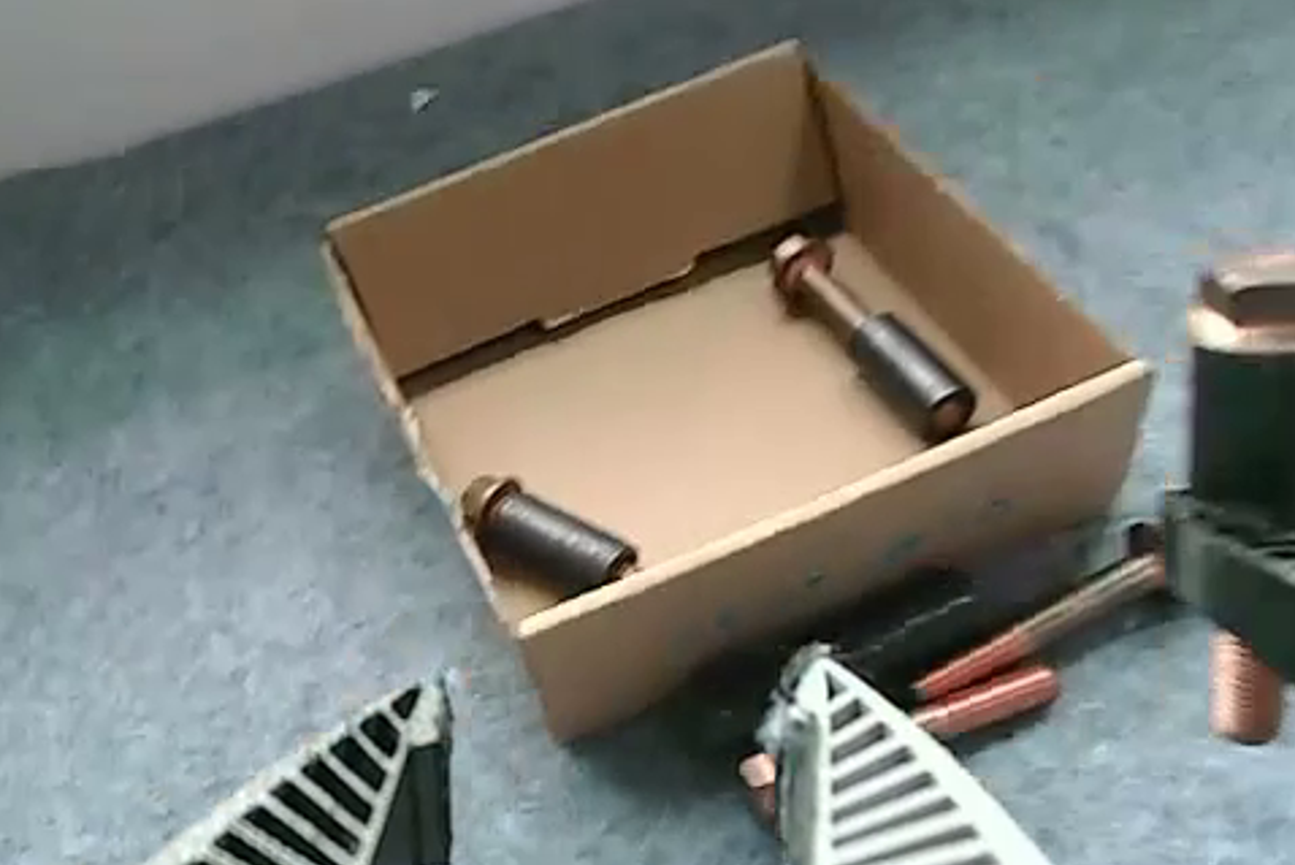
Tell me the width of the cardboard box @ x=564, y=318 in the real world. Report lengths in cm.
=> 16.0 cm
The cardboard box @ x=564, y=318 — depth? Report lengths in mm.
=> 368 mm
